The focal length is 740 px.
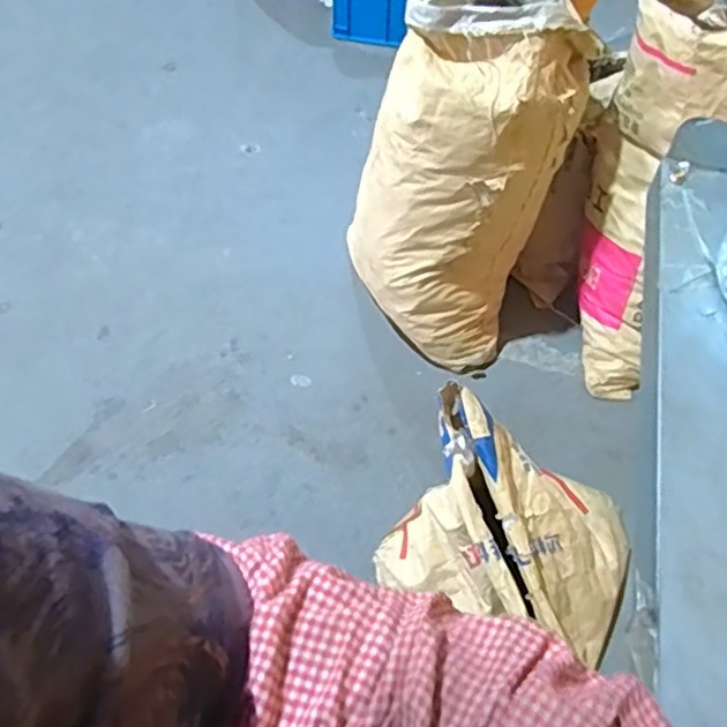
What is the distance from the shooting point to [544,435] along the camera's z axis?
52.70 inches

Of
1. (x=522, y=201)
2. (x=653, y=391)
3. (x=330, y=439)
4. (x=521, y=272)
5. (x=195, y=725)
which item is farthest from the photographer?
(x=521, y=272)

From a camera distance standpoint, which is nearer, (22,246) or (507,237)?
(507,237)

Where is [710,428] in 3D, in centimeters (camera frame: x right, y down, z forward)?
(20.1, 3.8, 41.2)

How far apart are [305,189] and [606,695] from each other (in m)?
1.50

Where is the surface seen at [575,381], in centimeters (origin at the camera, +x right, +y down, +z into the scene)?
(41.0, 3.5, 139.0)

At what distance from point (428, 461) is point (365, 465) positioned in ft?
0.37

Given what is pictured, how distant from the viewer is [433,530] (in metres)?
1.09

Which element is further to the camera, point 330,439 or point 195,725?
point 330,439

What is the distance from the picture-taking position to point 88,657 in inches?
9.18

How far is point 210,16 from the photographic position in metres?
2.09

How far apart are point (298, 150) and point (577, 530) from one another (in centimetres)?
110.4

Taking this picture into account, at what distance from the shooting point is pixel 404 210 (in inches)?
48.01

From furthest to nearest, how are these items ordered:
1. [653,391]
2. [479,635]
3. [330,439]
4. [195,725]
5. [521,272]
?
1. [521,272]
2. [330,439]
3. [653,391]
4. [479,635]
5. [195,725]

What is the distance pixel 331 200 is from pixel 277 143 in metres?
0.24

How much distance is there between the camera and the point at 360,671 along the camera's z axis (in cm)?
30.7

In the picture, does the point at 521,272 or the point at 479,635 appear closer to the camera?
the point at 479,635

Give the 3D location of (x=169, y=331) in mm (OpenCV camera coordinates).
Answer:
(-372, -62, 1465)

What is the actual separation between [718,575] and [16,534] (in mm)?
312

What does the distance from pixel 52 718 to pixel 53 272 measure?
1446 millimetres

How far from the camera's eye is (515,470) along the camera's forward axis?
1096 millimetres

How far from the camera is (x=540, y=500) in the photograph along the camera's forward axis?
110.8 centimetres

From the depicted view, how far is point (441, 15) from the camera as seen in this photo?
1054 millimetres
